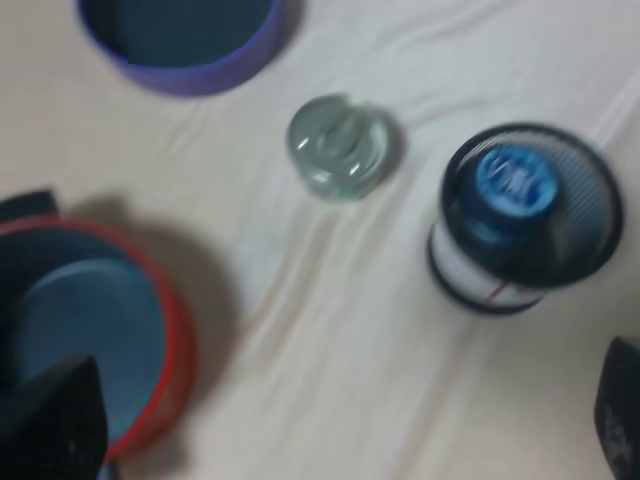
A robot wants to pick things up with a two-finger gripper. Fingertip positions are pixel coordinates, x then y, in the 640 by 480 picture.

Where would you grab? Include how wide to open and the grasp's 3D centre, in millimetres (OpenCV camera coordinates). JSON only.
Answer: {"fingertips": [[274, 159], [399, 153]], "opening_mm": 85, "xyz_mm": [12, -55, 415]}

